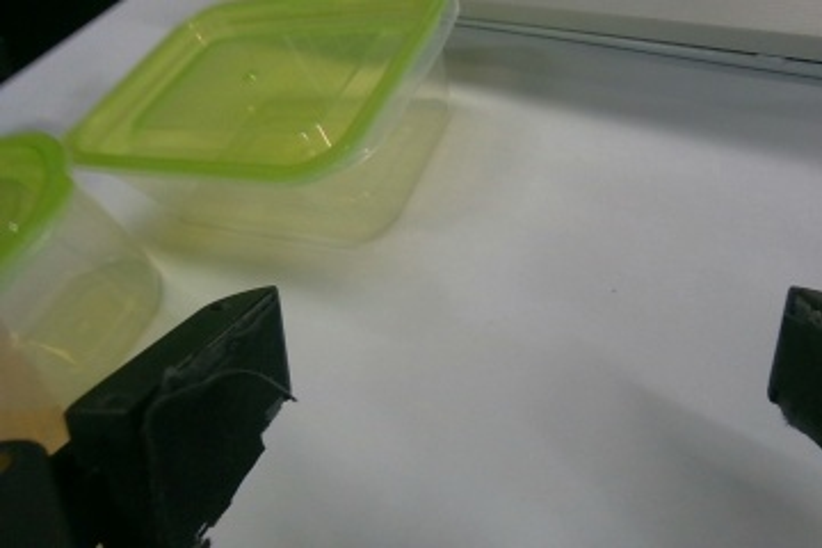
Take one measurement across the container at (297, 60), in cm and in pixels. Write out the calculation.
Real span ≈ 15.0 cm
Edges: (81, 122), (444, 122)
Span in pixels = 444 - 81 = 363 px
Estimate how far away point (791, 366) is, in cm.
8.1
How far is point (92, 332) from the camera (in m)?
0.204
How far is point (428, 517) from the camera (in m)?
0.134
